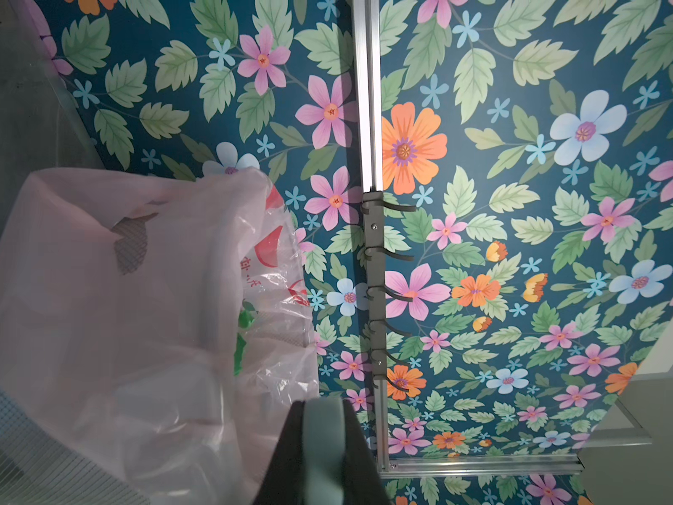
How far away does the surface at (22, 448) sit from the point where this was shot?
17.9 centimeters

Along the viewing direction, how far away is the surface at (375, 121)?
37.0 centimeters

Let me know the depth of the surface at (469, 81).
37.5 centimeters

Is the surface at (586, 418) farther from the camera than the surface at (243, 71)? (yes/no)
Yes

Tell which is farther away: the surface at (120, 187) or the surface at (82, 351).
The surface at (120, 187)

